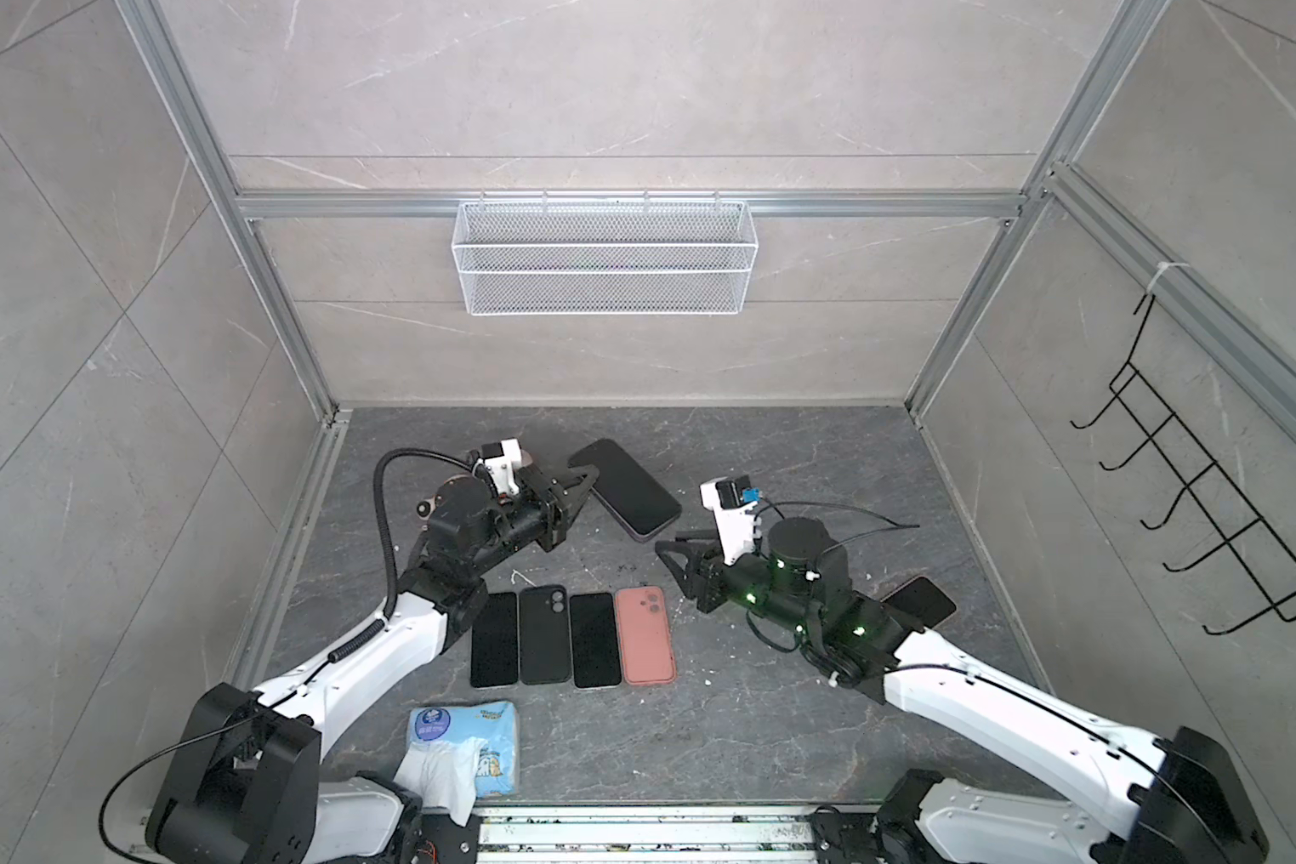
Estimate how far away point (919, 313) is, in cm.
111.7
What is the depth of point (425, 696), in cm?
86.8
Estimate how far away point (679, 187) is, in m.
0.935
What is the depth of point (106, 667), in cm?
71.8
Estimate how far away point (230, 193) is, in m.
0.904
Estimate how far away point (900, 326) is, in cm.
114.1
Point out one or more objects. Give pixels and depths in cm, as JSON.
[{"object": "phone in pink case", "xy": [595, 650], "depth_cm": 90.1}, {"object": "black phone case", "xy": [544, 611], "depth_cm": 95.1}, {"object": "blue tissue pack", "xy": [495, 723], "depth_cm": 79.4}, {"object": "white wire basket", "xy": [589, 269], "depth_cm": 95.6}]
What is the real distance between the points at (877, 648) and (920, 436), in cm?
83.2
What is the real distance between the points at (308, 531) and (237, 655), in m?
0.216
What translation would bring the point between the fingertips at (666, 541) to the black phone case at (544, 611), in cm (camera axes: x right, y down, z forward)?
-16.5, 13.3, 18.7
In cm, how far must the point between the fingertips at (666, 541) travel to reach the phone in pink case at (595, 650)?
24.1
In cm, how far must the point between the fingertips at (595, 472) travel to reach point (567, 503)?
7.8
